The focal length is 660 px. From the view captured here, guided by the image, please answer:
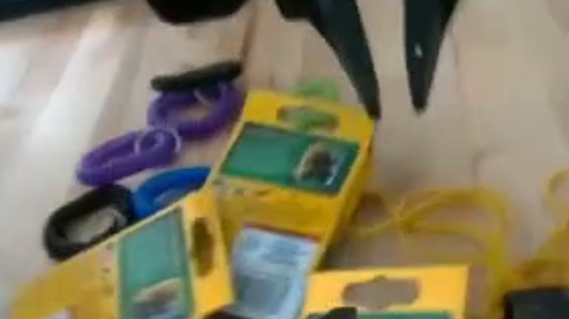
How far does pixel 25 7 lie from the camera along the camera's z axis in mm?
588

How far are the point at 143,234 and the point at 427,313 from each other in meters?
0.14

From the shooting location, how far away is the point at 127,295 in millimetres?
279

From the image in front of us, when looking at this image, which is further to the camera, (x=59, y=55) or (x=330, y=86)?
(x=59, y=55)

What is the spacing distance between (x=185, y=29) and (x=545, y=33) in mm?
253

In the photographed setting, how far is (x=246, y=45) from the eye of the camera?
1.491 feet

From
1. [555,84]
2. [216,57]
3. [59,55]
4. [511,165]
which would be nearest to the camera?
[511,165]

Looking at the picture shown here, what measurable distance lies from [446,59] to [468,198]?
116mm

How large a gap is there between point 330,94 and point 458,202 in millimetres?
106

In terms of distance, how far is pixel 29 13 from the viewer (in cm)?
59.0

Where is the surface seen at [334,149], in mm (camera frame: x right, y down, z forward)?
(24, -4, 307)

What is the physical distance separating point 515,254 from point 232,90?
0.20m

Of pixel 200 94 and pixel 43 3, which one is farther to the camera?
pixel 43 3

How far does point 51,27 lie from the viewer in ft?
1.84

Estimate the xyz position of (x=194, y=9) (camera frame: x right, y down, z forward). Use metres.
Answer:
(-0.035, -0.061, 0.282)

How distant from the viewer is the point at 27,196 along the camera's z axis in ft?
1.29

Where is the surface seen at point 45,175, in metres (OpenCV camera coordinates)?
(-0.136, 0.011, 0.405)

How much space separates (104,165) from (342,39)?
0.645 feet

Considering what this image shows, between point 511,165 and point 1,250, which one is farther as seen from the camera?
point 1,250

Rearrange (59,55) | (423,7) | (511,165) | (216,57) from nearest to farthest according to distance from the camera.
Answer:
1. (423,7)
2. (511,165)
3. (216,57)
4. (59,55)

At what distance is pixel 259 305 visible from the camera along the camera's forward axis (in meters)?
0.27

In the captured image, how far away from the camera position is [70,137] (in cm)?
42.9

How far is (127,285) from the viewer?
28.3 centimetres
